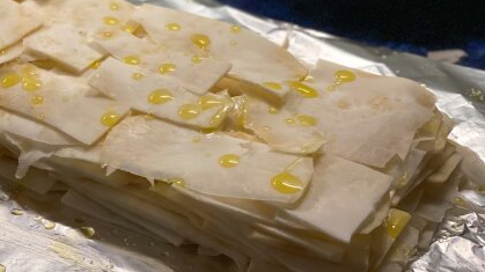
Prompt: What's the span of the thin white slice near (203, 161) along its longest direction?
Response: 0.070 metres.

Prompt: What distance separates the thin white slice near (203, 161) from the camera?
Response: 0.422 metres.

